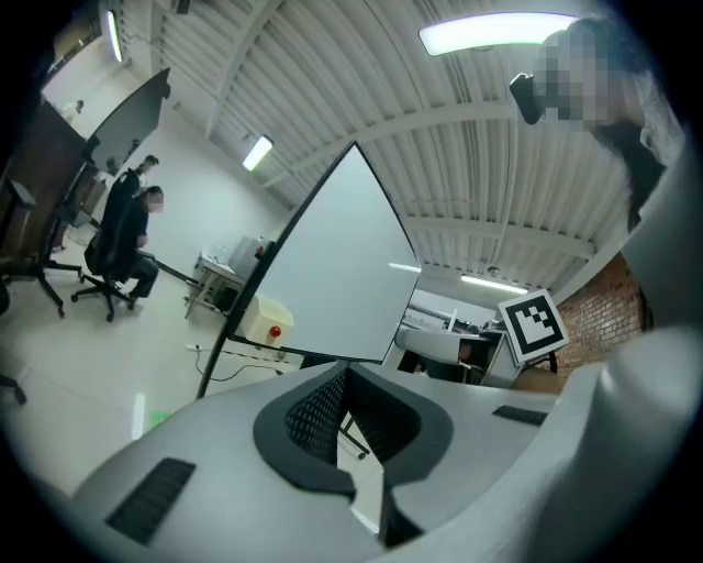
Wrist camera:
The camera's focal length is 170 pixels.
From the lens, the surface at (314,152) is about 2.28 metres away.
The distance from the camera to the surface at (472,276) is 3.14 metres.
Between the surface at (472,276) and the surface at (345,186), the distance is 3.67 metres.
The z-distance from the camera to the surface at (374,302) is 1.00 metres.
From where the picture was taken, the surface at (345,186) is about 0.64 metres away.
In this image, the depth of the surface at (276,302) is roughly 0.53 metres.
The vector from the surface at (314,152) to the surface at (276,302) has a length of 2.81 metres.
Measured in 3D, the distance from the surface at (222,201) to the surface at (374,302) is 3.95 metres.
